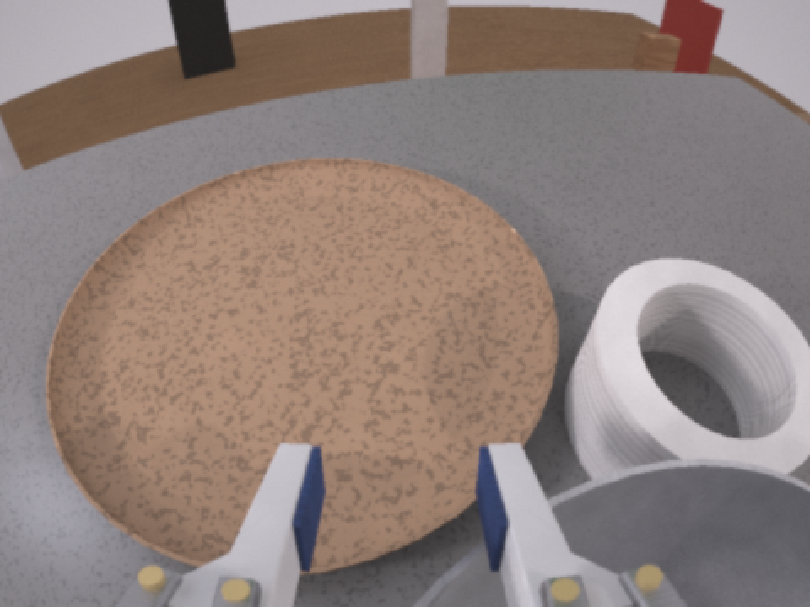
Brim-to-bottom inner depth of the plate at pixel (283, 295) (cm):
1.3
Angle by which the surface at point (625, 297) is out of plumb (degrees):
90
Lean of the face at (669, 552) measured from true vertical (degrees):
36
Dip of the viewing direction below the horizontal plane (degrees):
47
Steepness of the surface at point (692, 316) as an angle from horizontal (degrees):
90
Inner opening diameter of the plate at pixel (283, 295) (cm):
24.9
